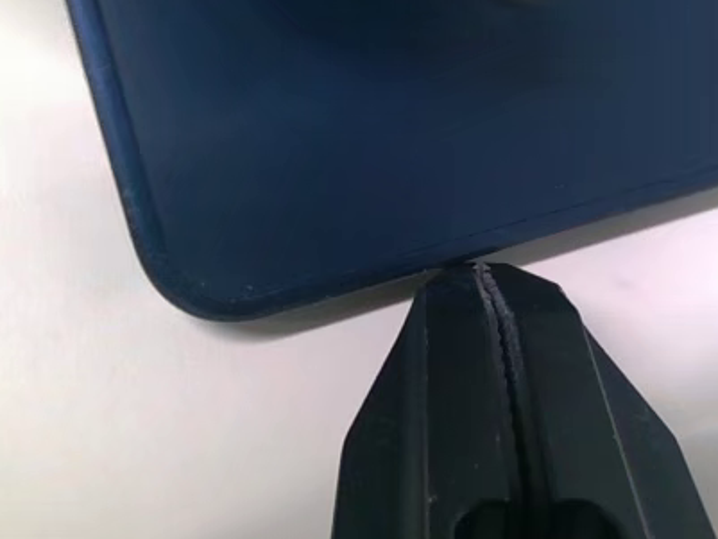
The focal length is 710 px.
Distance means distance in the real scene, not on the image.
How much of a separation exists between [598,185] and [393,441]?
0.178 ft

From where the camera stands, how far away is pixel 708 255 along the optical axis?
117 millimetres

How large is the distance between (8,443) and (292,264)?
0.151 ft

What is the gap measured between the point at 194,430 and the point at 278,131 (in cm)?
4.3

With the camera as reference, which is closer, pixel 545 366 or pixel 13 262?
pixel 545 366

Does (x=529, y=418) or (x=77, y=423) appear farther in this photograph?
(x=77, y=423)

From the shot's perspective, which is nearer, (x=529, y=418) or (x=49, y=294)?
(x=529, y=418)

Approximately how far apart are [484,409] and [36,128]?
0.233ft

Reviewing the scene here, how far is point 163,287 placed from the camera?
3.47 inches

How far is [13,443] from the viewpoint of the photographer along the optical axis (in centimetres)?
9.9

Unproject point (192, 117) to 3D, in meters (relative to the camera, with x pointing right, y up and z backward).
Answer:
(-0.020, 0.019, -0.087)

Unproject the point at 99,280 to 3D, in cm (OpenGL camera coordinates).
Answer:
(-3.5, -0.1, -9.9)

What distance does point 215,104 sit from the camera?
0.087m

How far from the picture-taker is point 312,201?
0.297 ft

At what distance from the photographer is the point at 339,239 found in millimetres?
91

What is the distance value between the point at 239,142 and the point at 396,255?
0.025 m

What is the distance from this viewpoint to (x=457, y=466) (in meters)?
0.060

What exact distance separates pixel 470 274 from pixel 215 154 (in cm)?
3.4

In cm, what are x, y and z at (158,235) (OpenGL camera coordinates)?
(-2.4, 0.4, -8.7)

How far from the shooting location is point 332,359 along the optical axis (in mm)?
100

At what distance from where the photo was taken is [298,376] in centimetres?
10.0
